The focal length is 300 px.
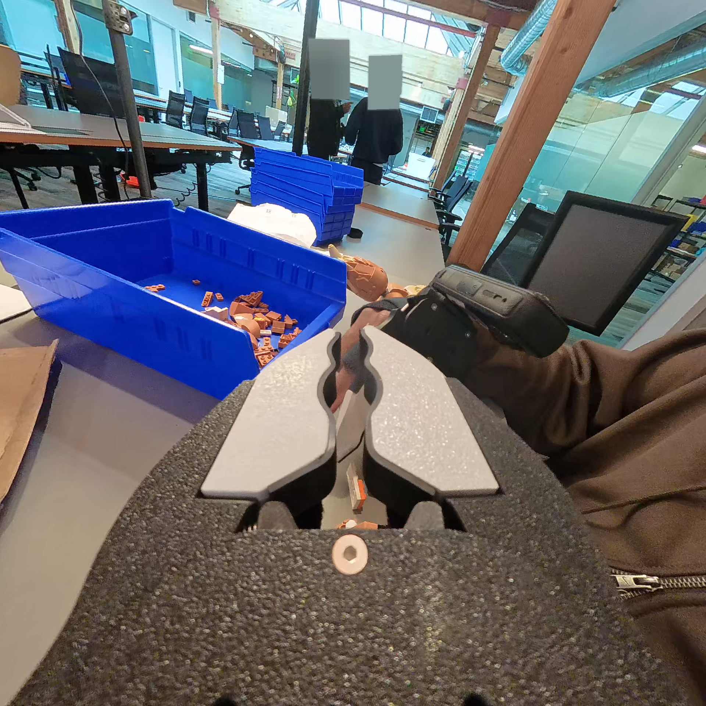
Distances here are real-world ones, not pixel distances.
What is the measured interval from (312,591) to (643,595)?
0.306 m

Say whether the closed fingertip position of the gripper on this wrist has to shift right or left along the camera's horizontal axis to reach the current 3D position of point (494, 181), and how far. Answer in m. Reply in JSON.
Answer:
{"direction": "right", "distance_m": 0.705}

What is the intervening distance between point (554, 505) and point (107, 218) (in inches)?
19.23

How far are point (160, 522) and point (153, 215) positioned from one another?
18.81 inches

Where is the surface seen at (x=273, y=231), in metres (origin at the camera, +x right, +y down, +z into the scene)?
(-0.176, -0.270, 0.657)

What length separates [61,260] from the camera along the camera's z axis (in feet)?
0.799

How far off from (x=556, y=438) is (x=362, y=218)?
1364 mm

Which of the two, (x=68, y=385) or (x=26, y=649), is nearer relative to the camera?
(x=26, y=649)

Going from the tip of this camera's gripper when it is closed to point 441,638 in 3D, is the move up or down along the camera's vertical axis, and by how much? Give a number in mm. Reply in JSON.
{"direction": "down", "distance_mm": 49}

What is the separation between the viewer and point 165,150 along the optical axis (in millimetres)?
2131

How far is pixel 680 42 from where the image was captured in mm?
2534

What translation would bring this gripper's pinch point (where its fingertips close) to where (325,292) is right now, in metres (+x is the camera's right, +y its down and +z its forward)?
(-0.036, -0.073, 0.265)

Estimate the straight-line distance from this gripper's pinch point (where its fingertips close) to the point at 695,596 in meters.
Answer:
0.292

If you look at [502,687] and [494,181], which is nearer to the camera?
[502,687]

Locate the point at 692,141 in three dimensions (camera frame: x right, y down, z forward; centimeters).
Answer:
(239.8, -149.6, 209.4)

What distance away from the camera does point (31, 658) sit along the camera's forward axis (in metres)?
0.141

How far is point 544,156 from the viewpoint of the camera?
4.201 m

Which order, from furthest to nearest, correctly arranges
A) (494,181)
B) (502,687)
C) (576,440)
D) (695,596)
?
(494,181) > (576,440) > (695,596) > (502,687)

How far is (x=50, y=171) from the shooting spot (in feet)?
10.352

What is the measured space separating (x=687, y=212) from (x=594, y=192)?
6.708ft

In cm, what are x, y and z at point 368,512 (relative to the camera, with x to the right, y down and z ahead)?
(1.2, 12.7, 23.6)

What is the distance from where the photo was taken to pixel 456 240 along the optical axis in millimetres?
1769

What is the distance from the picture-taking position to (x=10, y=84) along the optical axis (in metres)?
1.284

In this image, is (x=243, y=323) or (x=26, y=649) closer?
(x=26, y=649)

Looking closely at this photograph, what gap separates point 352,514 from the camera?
0.760 ft

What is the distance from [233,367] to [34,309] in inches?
9.97

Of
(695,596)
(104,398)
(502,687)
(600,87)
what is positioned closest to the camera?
(502,687)
